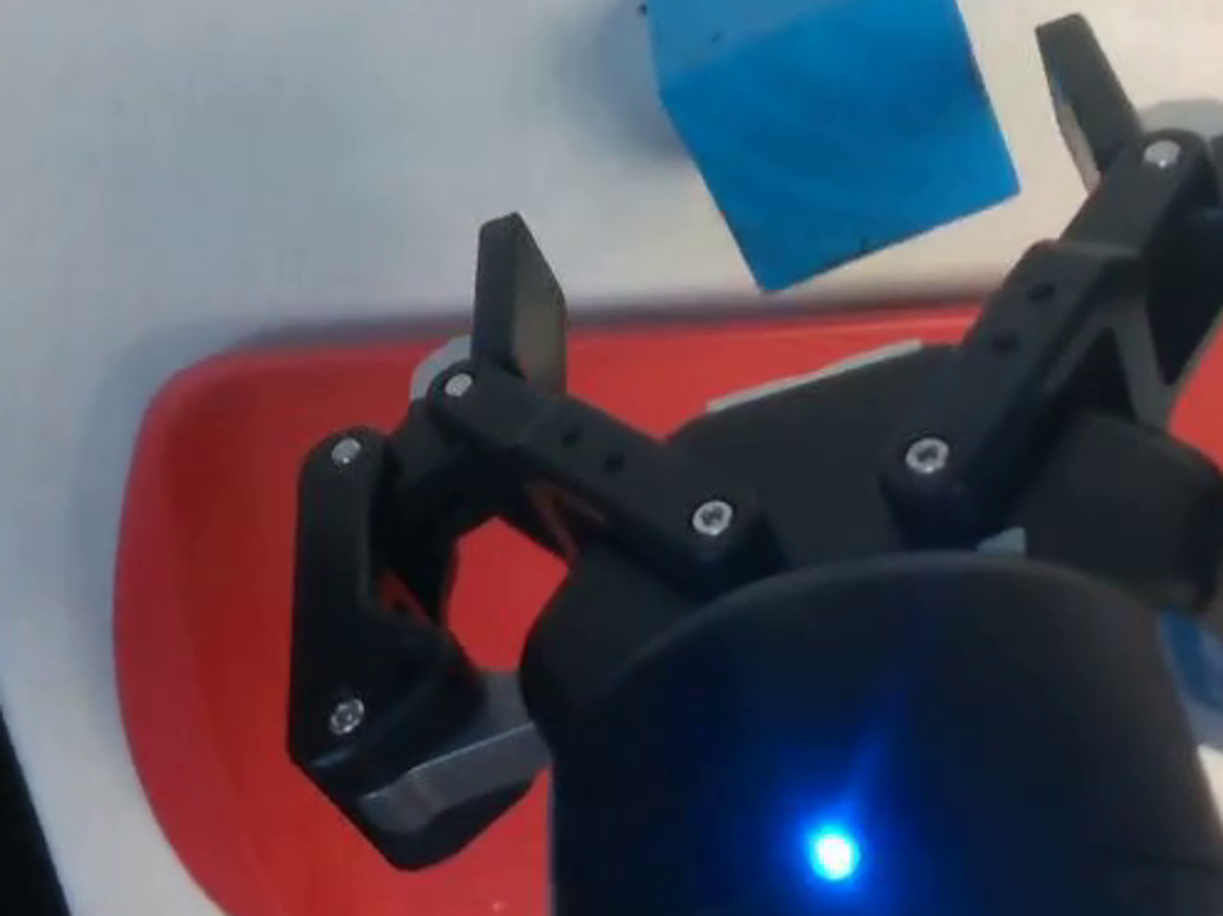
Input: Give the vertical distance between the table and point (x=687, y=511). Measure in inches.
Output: It's 6.7 inches up.
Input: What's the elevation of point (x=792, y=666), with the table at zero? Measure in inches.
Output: It's 7.8 inches up.
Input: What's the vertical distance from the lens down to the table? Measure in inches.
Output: The camera is at 10.8 inches.
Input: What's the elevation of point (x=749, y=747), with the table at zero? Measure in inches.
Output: It's 8.0 inches up.
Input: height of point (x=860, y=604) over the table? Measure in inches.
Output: It's 7.6 inches up.
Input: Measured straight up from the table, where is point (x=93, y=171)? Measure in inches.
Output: Its height is 0.0 inches.
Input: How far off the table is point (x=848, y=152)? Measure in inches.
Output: It's 2.0 inches up.
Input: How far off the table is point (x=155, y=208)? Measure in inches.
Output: Its height is 0.0 inches.
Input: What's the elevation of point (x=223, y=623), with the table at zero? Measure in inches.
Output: It's 0.9 inches up.
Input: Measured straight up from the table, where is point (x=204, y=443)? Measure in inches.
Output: It's 0.6 inches up.
